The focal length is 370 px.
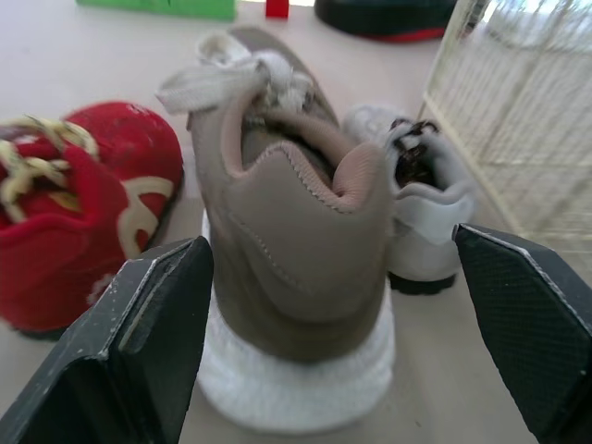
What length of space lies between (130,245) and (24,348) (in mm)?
57

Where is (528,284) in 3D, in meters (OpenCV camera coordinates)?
(0.044, 0.012, 0.068)

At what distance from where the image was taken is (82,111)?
193 mm

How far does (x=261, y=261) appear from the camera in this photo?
0.295 feet

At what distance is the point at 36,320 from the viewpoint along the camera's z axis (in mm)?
145

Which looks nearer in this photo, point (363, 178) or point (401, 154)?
point (363, 178)

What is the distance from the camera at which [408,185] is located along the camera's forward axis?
0.601 ft

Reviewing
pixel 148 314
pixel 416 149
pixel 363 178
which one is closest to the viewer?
pixel 148 314

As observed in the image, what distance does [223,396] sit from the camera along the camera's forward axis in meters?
0.130

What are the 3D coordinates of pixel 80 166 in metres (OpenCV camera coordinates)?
(-0.081, -0.020, 0.135)

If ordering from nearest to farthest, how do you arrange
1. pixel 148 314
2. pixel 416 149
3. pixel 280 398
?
pixel 148 314 → pixel 280 398 → pixel 416 149

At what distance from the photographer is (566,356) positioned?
0.060 m

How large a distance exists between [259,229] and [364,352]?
0.077 meters

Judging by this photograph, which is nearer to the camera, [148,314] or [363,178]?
[148,314]

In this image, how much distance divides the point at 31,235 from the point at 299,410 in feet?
0.368

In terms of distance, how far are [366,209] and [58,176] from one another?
12.4 centimetres

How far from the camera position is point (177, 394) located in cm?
7.0

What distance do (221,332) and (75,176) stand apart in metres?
0.082

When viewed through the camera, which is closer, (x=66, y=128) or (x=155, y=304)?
(x=155, y=304)

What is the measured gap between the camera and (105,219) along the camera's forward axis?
0.478 feet

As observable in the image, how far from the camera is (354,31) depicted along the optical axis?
17.60 inches

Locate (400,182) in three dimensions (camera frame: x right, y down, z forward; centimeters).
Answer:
(5.6, -2.0, 19.8)

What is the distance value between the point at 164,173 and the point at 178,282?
5.88 inches
